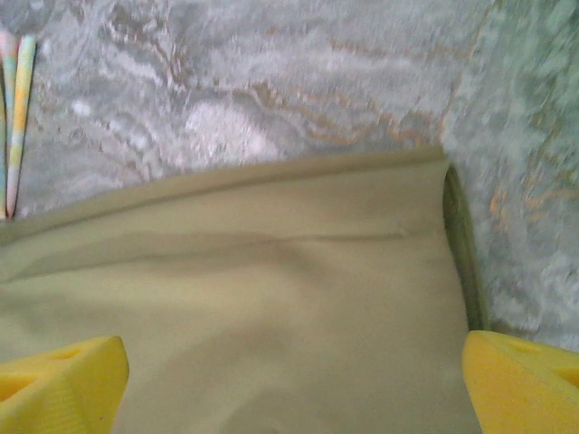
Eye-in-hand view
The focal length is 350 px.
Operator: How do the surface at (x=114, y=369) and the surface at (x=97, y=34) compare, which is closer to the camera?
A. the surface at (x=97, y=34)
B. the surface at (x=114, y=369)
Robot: B. the surface at (x=114, y=369)
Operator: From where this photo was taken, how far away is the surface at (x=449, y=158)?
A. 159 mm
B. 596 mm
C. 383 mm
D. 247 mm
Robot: A. 159 mm
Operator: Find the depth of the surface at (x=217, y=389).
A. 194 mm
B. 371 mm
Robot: A. 194 mm
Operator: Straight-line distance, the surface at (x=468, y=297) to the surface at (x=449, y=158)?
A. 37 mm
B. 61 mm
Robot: B. 61 mm
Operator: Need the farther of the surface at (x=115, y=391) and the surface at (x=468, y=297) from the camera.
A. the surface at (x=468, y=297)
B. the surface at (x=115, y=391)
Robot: A. the surface at (x=468, y=297)
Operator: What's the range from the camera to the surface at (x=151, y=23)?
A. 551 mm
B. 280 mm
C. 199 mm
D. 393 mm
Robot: B. 280 mm
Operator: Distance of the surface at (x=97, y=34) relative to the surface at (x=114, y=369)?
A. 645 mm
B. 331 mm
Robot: B. 331 mm
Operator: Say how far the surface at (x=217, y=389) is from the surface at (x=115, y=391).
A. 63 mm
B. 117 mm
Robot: B. 117 mm
